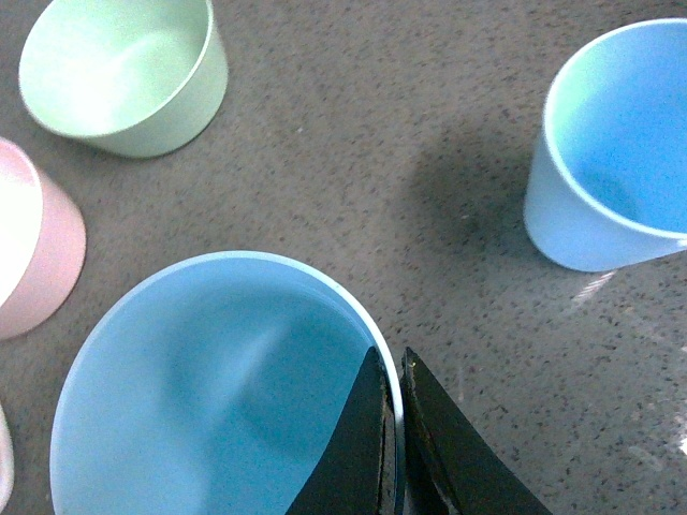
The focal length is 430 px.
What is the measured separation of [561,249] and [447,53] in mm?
137

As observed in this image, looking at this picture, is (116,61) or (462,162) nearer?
(462,162)

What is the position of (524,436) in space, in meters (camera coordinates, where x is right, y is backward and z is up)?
(0.079, -0.186, -0.076)

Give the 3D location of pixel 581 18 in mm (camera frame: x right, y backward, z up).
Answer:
(133, -236, 137)

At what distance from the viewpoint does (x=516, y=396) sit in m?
0.19

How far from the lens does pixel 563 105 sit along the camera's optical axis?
15.9 centimetres

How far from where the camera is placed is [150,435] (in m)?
0.12

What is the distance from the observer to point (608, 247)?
152mm

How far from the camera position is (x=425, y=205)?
8.81 inches

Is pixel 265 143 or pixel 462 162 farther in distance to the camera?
pixel 265 143

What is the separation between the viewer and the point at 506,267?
0.682 ft

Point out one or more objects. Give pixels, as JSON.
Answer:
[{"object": "pink bowl", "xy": [32, 247]}]

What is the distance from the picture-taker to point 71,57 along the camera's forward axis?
0.26 meters

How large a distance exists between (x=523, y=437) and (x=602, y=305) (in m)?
0.07

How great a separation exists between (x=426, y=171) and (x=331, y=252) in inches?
2.64

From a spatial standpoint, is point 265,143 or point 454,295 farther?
point 265,143

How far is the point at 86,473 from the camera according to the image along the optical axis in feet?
0.32

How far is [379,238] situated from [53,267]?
167mm
